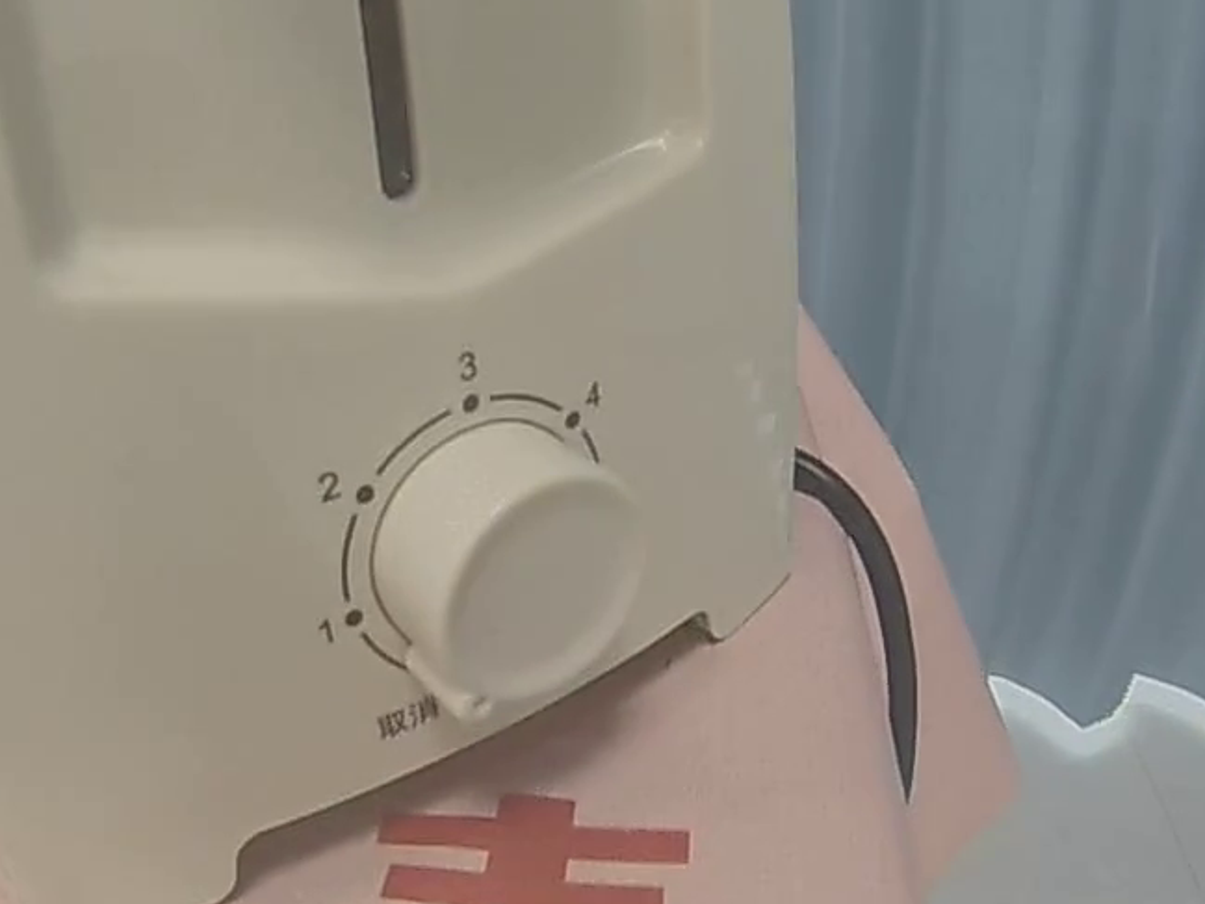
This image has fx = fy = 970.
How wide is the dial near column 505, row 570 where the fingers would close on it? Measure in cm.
Just about 2.9 cm.
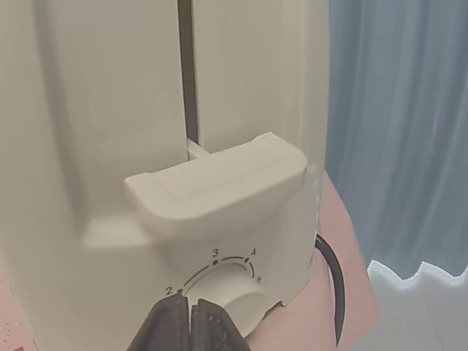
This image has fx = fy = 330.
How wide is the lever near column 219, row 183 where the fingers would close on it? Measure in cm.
Just about 2.4 cm.
